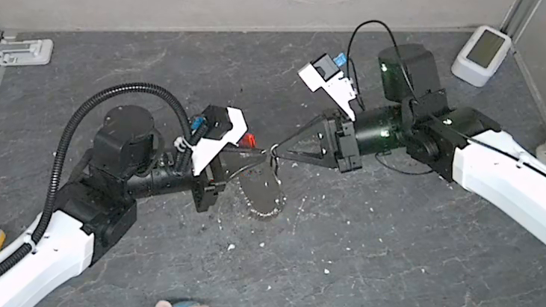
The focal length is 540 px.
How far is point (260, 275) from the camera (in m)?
0.89
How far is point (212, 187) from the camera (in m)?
0.65
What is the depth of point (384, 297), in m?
0.87
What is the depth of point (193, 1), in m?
1.22
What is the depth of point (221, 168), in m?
0.67
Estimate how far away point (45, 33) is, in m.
1.24
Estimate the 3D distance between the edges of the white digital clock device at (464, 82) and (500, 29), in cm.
16.0
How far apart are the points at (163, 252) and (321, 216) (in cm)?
27.9
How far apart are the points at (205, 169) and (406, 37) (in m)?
0.75
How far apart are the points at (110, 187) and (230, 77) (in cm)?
56.6
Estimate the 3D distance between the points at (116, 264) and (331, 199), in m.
0.39
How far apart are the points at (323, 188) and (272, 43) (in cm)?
37.0
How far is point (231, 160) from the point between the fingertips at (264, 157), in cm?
6.4
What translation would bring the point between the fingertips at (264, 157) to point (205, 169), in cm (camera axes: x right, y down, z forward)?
-7.6, 0.4, -7.0
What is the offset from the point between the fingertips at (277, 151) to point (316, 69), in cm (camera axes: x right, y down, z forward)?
4.7, -10.8, -3.1
